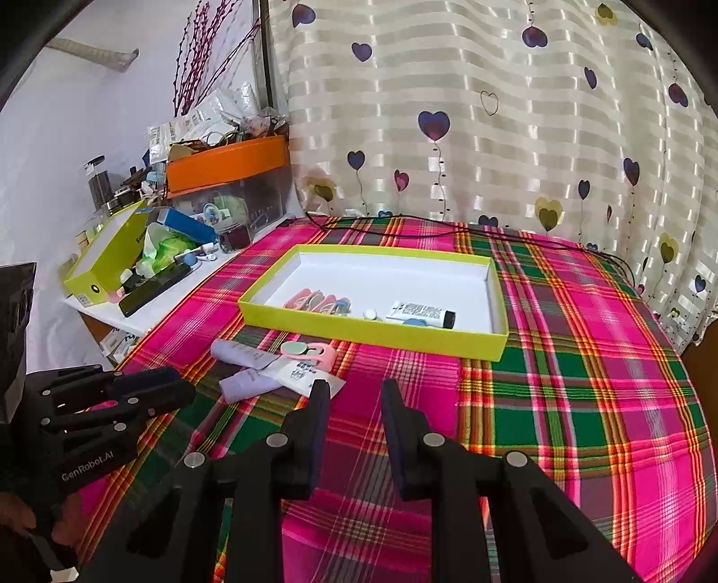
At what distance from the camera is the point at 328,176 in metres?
0.554

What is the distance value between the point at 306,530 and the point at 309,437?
109 mm

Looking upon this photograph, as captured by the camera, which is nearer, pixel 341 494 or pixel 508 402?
pixel 341 494

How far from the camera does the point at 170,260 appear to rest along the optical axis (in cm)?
47.6

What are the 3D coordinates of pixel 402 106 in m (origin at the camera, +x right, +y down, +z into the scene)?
(0.094, -0.426, 0.439)

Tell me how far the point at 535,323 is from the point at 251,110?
727 millimetres

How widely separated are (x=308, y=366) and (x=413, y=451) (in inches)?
7.01

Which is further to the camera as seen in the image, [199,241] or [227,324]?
[199,241]

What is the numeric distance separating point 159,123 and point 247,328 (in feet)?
2.060

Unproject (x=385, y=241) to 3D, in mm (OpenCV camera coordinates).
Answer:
(52, -129, 471)

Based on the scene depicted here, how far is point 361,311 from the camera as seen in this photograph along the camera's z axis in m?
0.310

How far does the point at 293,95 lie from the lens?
423 mm

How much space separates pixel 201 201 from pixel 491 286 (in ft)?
2.080

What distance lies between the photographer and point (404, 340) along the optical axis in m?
0.252

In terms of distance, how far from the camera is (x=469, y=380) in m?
0.223

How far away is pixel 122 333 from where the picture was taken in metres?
0.374

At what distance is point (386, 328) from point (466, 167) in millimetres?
426

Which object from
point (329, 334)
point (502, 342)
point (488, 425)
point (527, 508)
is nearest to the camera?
point (527, 508)

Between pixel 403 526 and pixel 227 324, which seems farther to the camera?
pixel 227 324

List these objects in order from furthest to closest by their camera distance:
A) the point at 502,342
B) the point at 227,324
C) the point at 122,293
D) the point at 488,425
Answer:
the point at 122,293, the point at 227,324, the point at 502,342, the point at 488,425

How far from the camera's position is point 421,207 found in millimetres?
568

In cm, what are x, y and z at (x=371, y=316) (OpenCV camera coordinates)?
(1.6, 0.2, 29.7)

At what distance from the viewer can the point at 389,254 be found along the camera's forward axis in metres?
0.368
